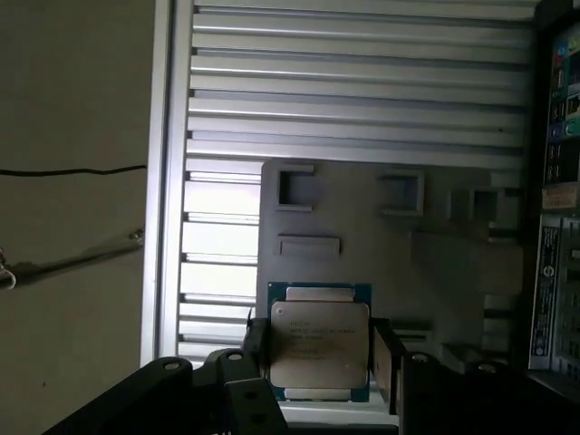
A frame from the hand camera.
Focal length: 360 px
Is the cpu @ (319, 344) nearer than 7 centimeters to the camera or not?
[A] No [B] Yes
[A]
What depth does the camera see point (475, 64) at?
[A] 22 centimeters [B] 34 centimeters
[B]
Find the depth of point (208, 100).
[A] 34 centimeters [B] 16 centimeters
[A]
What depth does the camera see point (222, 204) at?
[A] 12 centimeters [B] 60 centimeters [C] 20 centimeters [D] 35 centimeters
[D]
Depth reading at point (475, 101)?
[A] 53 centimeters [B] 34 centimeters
[B]
